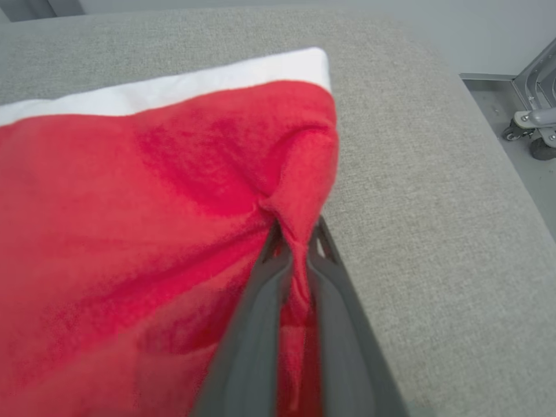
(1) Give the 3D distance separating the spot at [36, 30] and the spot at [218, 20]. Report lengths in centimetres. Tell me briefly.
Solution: Close to 12.0 cm.
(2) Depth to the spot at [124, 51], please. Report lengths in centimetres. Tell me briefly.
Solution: Around 17.8 cm.
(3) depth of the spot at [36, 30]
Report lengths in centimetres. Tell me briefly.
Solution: Somewhere near 19.1 cm.
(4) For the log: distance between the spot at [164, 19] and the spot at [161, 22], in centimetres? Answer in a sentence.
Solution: It's about 0.5 cm.
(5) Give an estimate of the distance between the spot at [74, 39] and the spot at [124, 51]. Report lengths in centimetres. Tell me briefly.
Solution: Roughly 3.6 cm.
